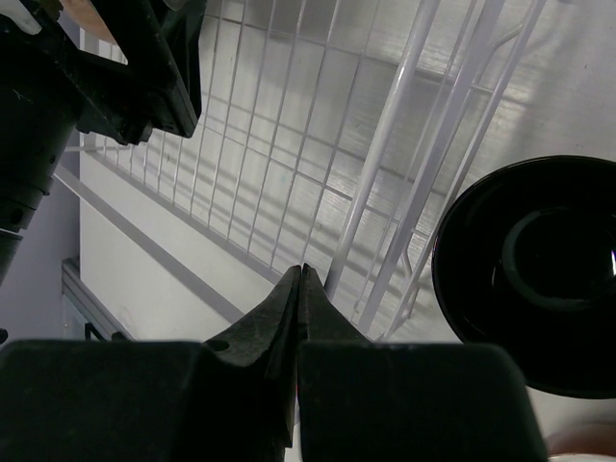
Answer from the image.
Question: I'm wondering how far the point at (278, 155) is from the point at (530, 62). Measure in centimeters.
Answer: Looks like 19.9 centimetres.

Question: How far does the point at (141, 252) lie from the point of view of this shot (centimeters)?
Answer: The point at (141, 252) sits about 51.6 centimetres away.

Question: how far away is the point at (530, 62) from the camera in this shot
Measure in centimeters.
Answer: 20.9 centimetres.

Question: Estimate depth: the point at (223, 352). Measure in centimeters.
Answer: It's about 6.9 centimetres away.

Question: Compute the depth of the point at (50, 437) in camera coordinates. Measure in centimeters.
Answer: The point at (50, 437) sits about 2.9 centimetres away.

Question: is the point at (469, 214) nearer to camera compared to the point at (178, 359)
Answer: No

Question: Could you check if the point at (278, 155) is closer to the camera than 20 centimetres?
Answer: No

